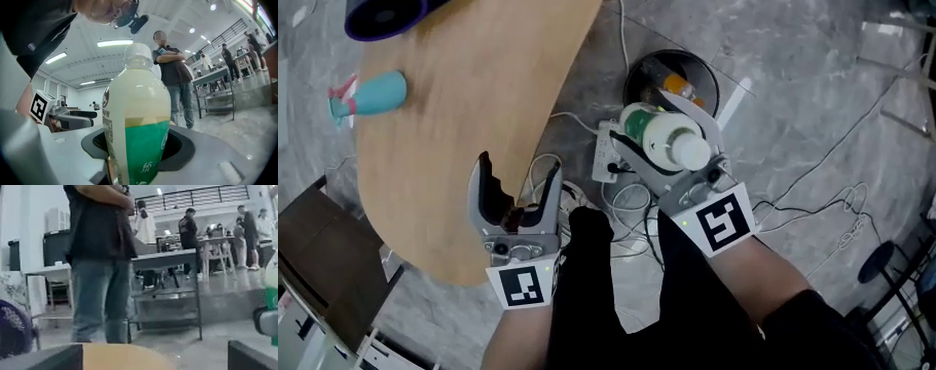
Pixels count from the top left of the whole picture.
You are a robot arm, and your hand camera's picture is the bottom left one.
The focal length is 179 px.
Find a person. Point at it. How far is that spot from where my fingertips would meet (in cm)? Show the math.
Where the fingertips would meet: pixel (166, 339), depth ≈ 11.0 cm
Person: pixel (98, 236), depth ≈ 79.4 cm
Ahead = object depth − fingertip depth = 79.4 − 11.0 = 68.4 cm
Right of the fingertips ≈ -26.0 cm
Down from the fingertips ≈ -14.3 cm
Total distance = √(ahead² + right² + down²) = √(68.4² + (-26.0)² + (-14.3)²) = 74.6 cm
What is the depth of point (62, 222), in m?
3.743
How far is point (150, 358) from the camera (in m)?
0.395
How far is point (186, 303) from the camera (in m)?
1.878
